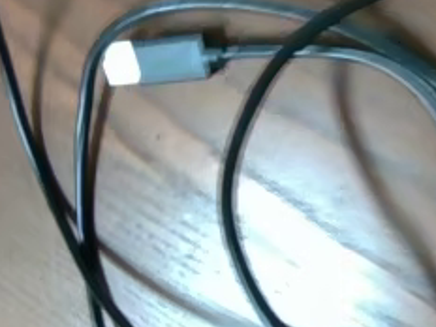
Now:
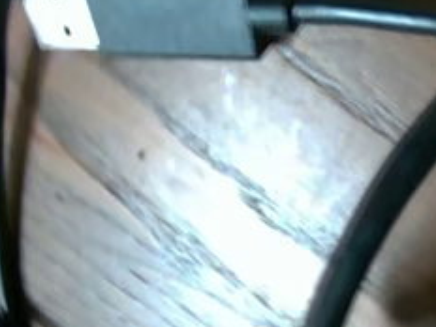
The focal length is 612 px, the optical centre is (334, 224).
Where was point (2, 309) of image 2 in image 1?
[81, 243]
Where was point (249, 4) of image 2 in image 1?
[204, 52]
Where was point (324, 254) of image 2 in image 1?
[249, 175]
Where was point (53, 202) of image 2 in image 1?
[113, 170]
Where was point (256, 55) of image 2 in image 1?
[208, 76]
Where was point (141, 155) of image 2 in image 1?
[158, 137]
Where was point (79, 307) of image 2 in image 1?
[125, 234]
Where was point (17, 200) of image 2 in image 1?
[93, 174]
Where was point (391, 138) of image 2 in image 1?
[273, 109]
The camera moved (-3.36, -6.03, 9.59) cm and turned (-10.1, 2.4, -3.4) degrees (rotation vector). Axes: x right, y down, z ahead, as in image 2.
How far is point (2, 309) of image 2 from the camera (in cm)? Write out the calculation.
Match in image 1: (81, 243)
Lens distortion: small
Corrected for the turn = (81, 243) rotated by (10.1, -2.4, 3.4) degrees = (50, 117)
Disparity in y = 117 - 309 = -192 px
Pixels from centre = 117 - 224 = -107 px
Depth = (focal length * move down - pixels from centre * move ahead) / disparity = (612 * (-6.03) - (-107) * 9.59) / (-192) = (-3690.36 - (-1026.13)) / (-192) = -2664.23 / (-192) = 13.9 cm
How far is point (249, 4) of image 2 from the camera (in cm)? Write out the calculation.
Match in image 1: (204, 52)
Lens distortion: small
Corrected for the turn = (204, 52) rotated by (10.1, -2.4, 3.4) degrees = (181, -83)
Disparity in y = -83 - 4 = -87 px
Pixels from centre = -83 - 224 = -307 px
Depth = (focal length * move down - pixels from centre * move ahead) / disparity = (612 * (-6.03) - (-307) * 9.59) / (-87) = (-3690.36 - (-2944.13)) / (-87) = -746.23 / (-87) = 8.6 cm
